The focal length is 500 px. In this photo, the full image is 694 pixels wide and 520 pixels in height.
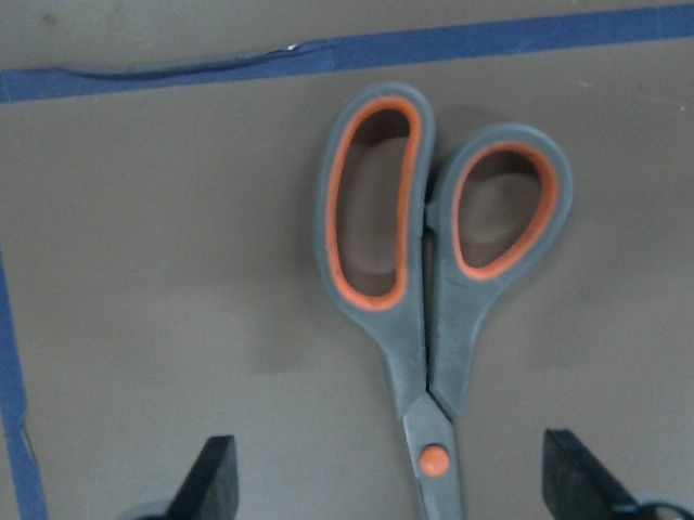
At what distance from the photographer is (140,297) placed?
16.7cm

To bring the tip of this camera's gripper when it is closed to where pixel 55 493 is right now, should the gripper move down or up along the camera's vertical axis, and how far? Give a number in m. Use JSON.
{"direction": "down", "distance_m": 0.024}

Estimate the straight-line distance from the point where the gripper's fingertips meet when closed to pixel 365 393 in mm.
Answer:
18

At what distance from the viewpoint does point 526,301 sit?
0.550ft

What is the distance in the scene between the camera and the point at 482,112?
160 mm

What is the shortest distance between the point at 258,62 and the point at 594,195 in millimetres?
115

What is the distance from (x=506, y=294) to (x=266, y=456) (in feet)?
0.33

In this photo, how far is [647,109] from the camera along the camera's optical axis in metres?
0.16

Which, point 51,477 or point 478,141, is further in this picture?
point 51,477

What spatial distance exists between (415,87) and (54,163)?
4.64 inches

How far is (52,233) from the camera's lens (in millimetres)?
164

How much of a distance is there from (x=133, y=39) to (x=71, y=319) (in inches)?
3.66

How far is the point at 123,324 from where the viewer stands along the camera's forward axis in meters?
0.17

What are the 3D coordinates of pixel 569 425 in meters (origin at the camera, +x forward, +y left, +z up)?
(0.173, -0.076, -0.056)

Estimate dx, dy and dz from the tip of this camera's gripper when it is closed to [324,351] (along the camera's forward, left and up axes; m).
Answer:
(0.009, 0.020, 0.028)

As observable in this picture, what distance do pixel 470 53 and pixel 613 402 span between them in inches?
4.95

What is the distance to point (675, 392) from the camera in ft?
0.56

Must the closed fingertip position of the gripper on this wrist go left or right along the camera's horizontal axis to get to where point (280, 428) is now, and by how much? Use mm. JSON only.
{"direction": "left", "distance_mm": 36}

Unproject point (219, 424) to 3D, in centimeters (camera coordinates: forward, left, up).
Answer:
(17.3, 4.4, -5.6)

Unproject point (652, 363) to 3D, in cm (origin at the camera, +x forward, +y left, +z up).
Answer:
(17.0, -10.3, -3.4)

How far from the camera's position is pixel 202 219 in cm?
16.4

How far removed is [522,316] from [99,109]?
153mm

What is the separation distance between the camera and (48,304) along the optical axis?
0.17 metres
